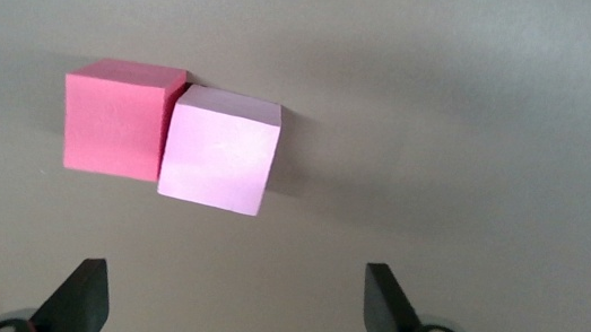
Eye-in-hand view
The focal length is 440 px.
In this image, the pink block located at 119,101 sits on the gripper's left.
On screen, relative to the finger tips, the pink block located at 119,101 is higher.
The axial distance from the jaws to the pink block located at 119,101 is 99 mm.
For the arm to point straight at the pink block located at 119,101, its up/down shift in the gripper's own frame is 65 mm up.
